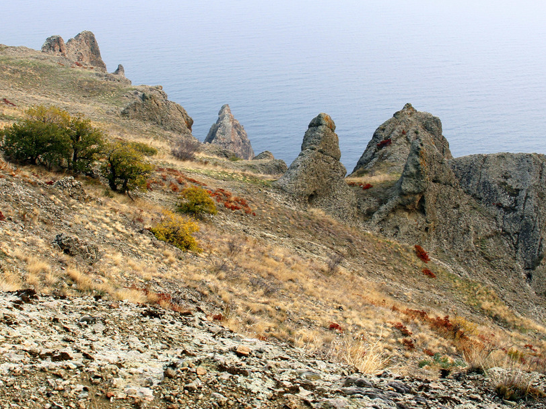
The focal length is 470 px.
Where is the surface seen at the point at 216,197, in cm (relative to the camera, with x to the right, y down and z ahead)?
(-335, -42, 2712)

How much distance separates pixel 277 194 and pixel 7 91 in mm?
29177

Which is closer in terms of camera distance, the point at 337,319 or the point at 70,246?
the point at 70,246

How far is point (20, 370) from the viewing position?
231 inches

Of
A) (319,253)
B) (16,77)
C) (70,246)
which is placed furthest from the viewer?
(16,77)

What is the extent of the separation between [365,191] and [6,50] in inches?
1904

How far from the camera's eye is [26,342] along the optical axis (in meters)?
6.83

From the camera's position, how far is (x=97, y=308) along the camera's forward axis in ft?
31.0

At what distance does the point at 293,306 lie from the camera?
15975 millimetres

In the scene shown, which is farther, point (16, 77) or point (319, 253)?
point (16, 77)

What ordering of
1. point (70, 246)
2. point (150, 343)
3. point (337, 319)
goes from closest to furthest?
1. point (150, 343)
2. point (70, 246)
3. point (337, 319)

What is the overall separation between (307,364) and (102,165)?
55.6 ft

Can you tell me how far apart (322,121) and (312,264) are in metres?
13.4

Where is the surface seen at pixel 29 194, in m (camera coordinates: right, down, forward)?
(-8.46, -0.34, 15.81)

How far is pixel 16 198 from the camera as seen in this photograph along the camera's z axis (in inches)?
591

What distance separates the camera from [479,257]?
33676mm

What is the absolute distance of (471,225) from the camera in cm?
3465

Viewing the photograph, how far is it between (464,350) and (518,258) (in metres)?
23.8

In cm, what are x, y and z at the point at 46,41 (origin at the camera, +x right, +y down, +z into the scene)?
(-3306, -2383, 6625)

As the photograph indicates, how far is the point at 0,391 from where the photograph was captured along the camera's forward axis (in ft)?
17.6

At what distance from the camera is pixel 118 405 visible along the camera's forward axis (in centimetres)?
566

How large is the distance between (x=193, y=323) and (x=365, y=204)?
82.1 ft

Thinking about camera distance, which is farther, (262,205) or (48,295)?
(262,205)
